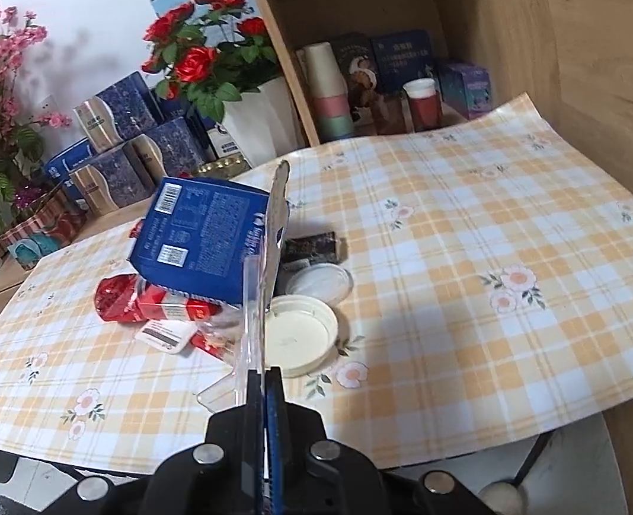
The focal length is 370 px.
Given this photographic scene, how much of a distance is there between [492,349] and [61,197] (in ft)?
3.629

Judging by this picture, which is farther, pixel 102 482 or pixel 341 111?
pixel 341 111

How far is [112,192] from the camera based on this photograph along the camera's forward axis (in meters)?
0.907

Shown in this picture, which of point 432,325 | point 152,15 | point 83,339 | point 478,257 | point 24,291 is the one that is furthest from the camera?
point 152,15

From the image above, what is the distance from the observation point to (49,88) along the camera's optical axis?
0.879 metres

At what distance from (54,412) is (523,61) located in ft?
3.124

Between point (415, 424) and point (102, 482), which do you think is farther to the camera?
point (415, 424)

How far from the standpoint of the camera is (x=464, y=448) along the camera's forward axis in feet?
0.710

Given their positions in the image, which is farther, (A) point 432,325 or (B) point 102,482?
(A) point 432,325

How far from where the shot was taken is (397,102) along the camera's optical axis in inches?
27.77

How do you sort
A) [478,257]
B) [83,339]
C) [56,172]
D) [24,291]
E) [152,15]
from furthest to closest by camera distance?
[56,172]
[152,15]
[24,291]
[83,339]
[478,257]

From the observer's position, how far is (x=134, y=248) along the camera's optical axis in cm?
35.9

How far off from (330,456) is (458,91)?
33.69 inches

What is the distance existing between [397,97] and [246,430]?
2.457 feet

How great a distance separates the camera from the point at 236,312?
35.6 centimetres

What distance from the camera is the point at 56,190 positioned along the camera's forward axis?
848 millimetres

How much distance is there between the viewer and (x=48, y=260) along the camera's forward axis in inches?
29.13

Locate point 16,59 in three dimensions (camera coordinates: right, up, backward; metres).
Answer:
(-0.838, 0.629, -0.684)

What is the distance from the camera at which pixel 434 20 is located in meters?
0.794

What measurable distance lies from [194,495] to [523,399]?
257 mm

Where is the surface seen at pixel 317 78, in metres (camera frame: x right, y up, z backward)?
(0.012, 0.343, -0.644)

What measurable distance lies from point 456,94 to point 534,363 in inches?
27.70

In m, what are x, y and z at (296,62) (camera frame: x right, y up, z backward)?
(-0.026, 0.363, -0.612)
